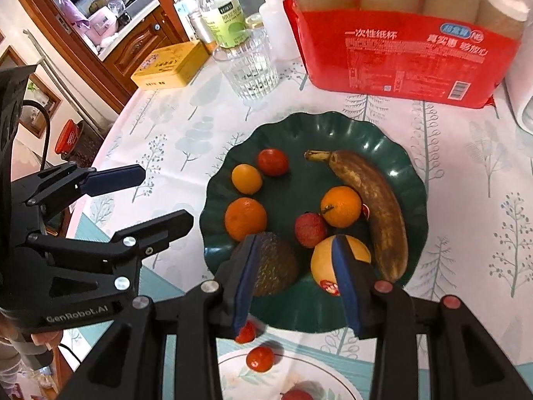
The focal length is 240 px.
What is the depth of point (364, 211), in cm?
22.0
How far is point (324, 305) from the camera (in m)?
0.207
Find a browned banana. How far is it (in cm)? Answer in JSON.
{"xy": [375, 211], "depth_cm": 20.9}
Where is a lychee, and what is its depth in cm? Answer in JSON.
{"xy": [309, 229], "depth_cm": 21.5}
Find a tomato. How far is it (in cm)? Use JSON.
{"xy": [272, 162], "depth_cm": 26.2}
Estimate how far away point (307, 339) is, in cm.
20.3
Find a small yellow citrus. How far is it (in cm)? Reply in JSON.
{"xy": [247, 178], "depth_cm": 25.9}
